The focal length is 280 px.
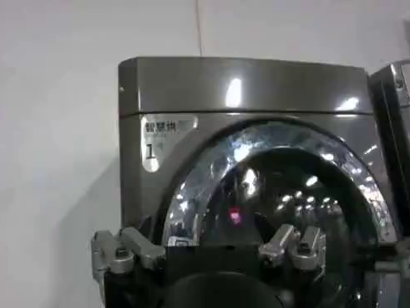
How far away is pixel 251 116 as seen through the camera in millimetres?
615

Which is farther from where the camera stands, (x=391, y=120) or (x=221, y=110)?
(x=391, y=120)

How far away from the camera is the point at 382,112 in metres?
0.859

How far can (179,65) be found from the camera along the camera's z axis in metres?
0.601

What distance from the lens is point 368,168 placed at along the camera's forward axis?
0.664m

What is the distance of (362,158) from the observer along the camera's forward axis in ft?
2.294

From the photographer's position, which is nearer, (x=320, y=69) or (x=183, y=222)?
(x=183, y=222)

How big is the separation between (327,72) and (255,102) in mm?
236

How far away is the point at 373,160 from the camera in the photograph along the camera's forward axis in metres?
0.713

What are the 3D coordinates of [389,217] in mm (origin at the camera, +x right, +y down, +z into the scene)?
(423, 147, 651)

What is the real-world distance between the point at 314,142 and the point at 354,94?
0.705 feet

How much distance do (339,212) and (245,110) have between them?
327mm

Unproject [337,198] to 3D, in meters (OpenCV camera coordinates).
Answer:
(0.311, 0.106, 0.666)

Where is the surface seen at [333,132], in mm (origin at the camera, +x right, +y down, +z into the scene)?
(308, -52, 681)

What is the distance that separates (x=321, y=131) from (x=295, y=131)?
0.236 ft

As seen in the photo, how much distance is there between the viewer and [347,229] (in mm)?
660

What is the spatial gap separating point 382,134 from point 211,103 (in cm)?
57.9

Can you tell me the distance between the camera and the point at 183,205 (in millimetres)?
516

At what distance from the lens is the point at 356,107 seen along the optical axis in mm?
722

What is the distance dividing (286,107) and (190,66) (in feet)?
0.792
